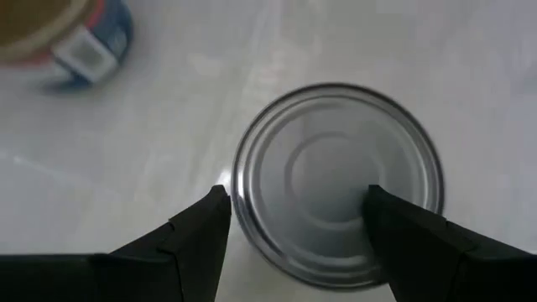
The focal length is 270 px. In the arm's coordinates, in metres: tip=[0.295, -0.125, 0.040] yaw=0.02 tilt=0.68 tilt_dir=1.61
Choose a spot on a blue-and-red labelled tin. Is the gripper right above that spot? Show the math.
Blue-and-red labelled tin: at (80, 57)
Going straight down, the gripper lands at: (296, 201)
Gap right in the image ≈ -0.115 m
Gap up in the image ≈ 0.081 m
Image right, in the arm's axes = (cos(yaw), sin(yaw)) = (cos(0.02), sin(0.02)) = (1.000, 0.020)
Image up, in the arm's axes = (-sin(yaw), cos(yaw)) = (-0.020, 1.000)
Move = gap right * image right + gap up * image up = -0.115 * (1.000, 0.020) + 0.081 * (-0.020, 1.000) = (-0.117, 0.079) m
Target = tip + move = (0.295, -0.125) + (-0.117, 0.079) = (0.178, -0.046) m
Distance to move = sqrt((-0.117)^2 + 0.079^2) = 0.141 m
Lined up (within 0.02 m)? 0.141 >= 0.02, so no
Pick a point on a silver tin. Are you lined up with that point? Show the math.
Silver tin: at (334, 141)
Going straight down, the gripper lands at: (296, 201)
Gap right in the image ≈ 0.016 m
Gap up in the image ≈ 0.025 m
Image right, in the arm's axes = (cos(yaw), sin(yaw)) = (cos(0.02), sin(0.02)) = (1.000, 0.020)
Image up, in the arm's axes = (-sin(yaw), cos(yaw)) = (-0.020, 1.000)
Move = gap right * image right + gap up * image up = 0.016 * (1.000, 0.020) + 0.025 * (-0.020, 1.000) = (0.015, 0.025) m
Target = tip + move = (0.295, -0.125) + (0.015, 0.025) = (0.310, -0.100) m
Distance to move = sqrt(0.015^2 + 0.025^2) = 0.029 m
Lined up (within 0.02 m)? 0.029 >= 0.02, so no
